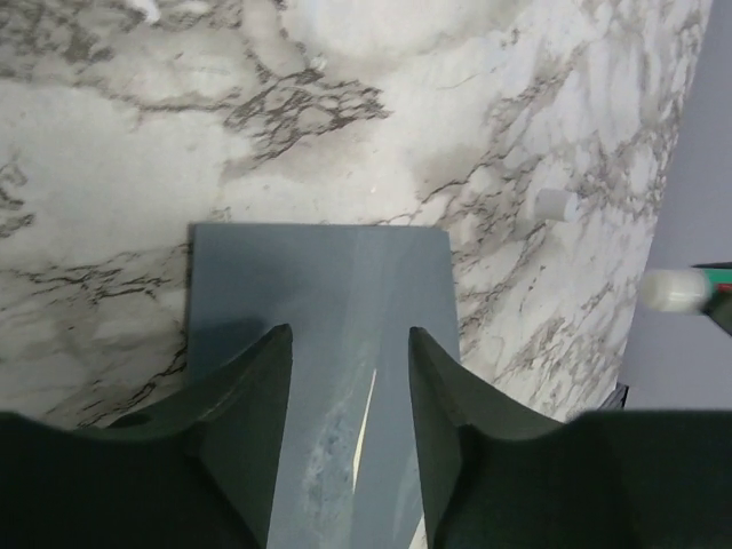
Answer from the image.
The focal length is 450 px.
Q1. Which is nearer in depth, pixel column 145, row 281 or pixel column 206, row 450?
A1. pixel column 206, row 450

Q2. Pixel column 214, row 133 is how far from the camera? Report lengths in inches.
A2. about 5.0 inches

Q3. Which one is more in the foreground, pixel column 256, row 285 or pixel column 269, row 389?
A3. pixel column 269, row 389

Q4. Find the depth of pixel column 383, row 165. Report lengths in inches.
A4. about 7.1 inches

